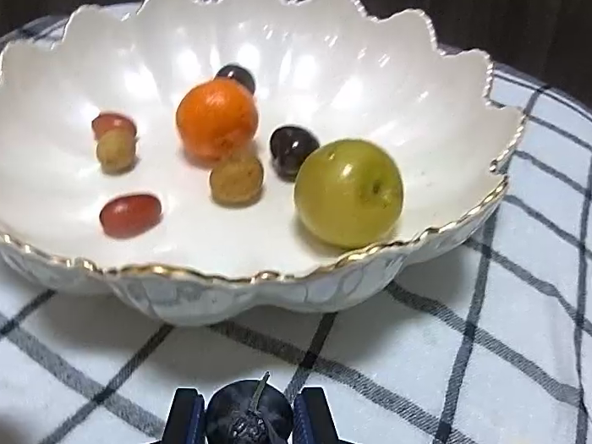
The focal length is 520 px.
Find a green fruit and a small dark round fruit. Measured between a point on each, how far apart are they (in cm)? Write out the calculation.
Green fruit: pixel (350, 189), depth ≈ 20.8 cm
Small dark round fruit: pixel (247, 422), depth ≈ 11.7 cm
Gap across the image ≈ 7.8 cm
Depth gap = 20.8 − 11.7 = 9.1 cm
Straight-line distance = √(gap across the image² + depth gap²) = √(7.8² + 9.1²) = 12.0 cm
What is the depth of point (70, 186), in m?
0.272
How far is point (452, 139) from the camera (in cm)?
25.2
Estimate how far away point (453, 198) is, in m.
0.217
